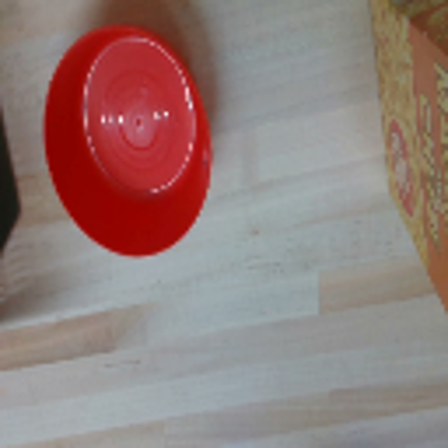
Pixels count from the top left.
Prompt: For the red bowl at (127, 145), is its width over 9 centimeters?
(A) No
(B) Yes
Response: B

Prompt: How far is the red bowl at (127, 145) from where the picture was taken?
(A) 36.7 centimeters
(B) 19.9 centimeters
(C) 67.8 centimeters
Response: A

